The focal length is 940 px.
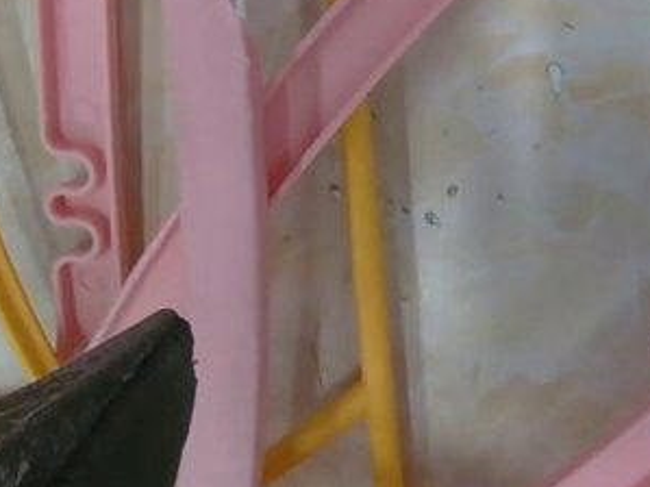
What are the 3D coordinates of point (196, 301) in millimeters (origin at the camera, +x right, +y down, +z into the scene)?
(-23, 11, 183)

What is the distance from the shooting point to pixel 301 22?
19.4 cm

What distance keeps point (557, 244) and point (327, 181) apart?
1.99 inches

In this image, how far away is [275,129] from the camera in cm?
18.2

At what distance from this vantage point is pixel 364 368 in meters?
0.205

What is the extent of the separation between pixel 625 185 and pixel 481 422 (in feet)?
0.201

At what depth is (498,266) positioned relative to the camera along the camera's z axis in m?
0.198

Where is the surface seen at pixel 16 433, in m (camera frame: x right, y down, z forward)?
(-0.030, 0.019, 0.098)

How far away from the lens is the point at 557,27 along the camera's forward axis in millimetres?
183

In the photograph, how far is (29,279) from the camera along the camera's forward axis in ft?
0.735

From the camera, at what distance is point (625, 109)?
184 mm

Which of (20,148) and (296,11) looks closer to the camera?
(296,11)

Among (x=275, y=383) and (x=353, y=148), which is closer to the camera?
(x=353, y=148)

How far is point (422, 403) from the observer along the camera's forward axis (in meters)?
0.210

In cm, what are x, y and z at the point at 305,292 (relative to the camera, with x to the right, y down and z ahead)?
(-0.3, 1.1, 20.9)

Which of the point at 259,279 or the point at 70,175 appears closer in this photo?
the point at 259,279

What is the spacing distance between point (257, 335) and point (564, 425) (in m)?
0.072

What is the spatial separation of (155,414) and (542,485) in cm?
9.2

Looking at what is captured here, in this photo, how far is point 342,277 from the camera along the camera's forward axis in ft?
0.678

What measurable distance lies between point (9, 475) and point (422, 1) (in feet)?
0.375

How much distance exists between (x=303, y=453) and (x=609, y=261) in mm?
78
